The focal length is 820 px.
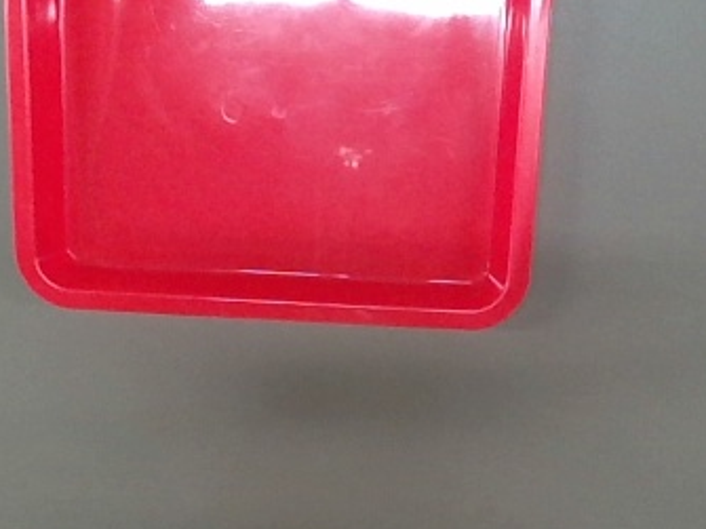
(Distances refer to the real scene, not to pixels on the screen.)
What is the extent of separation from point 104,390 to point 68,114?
192mm

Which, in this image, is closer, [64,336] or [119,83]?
[119,83]

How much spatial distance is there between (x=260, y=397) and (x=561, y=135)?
10.64 inches

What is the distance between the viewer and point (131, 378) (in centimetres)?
57.6

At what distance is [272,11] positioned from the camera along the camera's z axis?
0.519 metres

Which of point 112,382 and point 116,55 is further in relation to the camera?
point 112,382

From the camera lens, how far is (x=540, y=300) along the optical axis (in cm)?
54.8

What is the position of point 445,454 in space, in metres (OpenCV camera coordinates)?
(0.065, 0.133, 0.574)

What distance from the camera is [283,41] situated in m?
0.522

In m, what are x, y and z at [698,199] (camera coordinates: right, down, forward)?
(0.227, -0.043, 0.529)

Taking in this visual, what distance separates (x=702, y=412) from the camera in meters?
0.558

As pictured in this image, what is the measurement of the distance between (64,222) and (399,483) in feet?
0.962

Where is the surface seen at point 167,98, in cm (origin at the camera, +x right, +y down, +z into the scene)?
(-12.1, -10.9, 53.3)

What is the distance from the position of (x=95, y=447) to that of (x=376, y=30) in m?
0.350

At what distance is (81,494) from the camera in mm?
596

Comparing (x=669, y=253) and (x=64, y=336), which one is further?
(x=64, y=336)

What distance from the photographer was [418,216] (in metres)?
0.541

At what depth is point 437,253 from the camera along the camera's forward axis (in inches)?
21.46

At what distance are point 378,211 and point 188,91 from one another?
14.6 cm

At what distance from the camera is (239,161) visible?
53.9 cm

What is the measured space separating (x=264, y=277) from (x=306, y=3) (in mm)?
180
